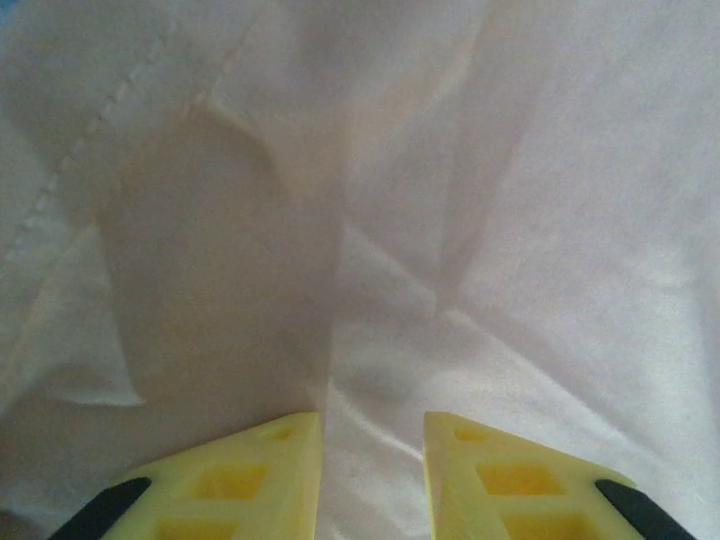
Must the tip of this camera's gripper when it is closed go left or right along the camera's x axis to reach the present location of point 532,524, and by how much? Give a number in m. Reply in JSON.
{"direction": "right", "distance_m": 0.021}

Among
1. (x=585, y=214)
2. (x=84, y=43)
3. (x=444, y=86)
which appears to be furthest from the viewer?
(x=585, y=214)

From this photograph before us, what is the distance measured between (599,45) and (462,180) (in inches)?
1.68

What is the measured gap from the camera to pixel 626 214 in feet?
0.369

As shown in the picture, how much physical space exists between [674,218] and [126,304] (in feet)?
0.443

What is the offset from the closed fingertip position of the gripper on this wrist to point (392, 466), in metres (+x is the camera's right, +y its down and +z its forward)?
(0.005, 0.013, 0.014)

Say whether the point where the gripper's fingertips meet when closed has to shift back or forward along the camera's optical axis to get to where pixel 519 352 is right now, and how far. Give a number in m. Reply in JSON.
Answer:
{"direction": "forward", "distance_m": 0.019}

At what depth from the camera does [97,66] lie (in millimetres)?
62

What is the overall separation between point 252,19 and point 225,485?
0.075m

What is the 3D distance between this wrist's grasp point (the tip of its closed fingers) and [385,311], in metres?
0.027

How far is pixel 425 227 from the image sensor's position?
91 mm

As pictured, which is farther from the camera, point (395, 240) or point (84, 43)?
point (395, 240)

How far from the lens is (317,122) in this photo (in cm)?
7.6

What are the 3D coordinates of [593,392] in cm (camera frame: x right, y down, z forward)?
(6.7, 3.6, 12.9)

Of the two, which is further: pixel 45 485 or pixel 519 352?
pixel 519 352

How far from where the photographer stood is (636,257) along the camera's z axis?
4.68 inches

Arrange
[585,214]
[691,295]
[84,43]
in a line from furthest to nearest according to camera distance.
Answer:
[691,295]
[585,214]
[84,43]

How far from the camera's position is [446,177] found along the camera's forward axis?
89 millimetres

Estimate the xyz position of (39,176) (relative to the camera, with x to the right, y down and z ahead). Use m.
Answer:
(-0.047, -0.014, 0.064)

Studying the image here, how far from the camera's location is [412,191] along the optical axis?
87mm

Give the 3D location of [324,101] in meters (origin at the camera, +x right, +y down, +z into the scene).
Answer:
(-0.007, -0.029, 0.076)

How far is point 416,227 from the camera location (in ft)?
0.295

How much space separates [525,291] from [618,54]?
5.7cm

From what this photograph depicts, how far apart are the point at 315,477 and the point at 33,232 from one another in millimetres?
66

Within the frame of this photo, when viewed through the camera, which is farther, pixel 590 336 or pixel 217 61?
pixel 590 336

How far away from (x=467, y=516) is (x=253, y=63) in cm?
7.3

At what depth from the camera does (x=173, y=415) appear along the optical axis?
0.269ft
